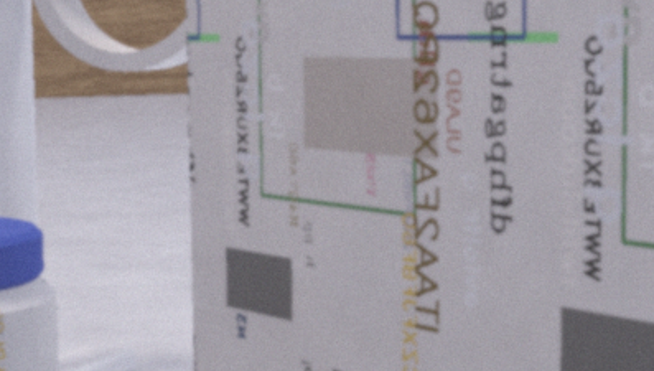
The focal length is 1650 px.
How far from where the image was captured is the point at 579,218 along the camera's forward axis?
305 mm

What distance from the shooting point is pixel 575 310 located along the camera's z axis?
1.008 ft

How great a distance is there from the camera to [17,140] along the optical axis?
2.360 feet

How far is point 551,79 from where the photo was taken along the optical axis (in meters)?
0.31

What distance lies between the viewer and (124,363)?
79.7 centimetres
